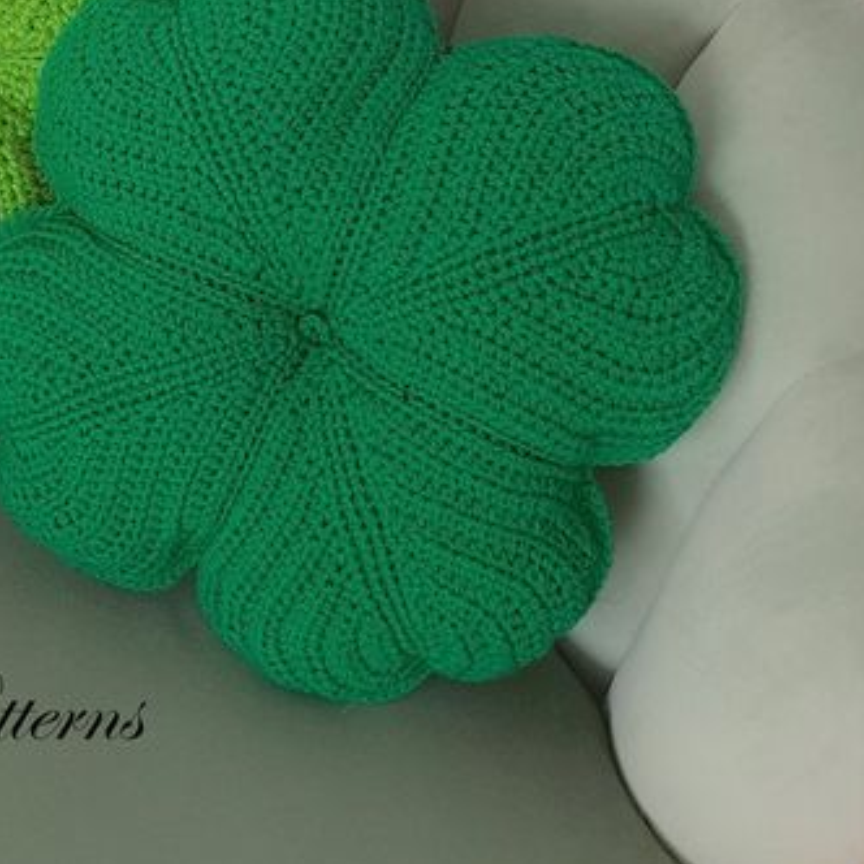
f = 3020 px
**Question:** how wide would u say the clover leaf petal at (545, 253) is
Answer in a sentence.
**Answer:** The real-world width of the clover leaf petal at (545, 253) is close to 16.5 cm.

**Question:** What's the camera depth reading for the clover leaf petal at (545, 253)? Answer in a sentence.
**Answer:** The depth of the clover leaf petal at (545, 253) is 112.3 cm.

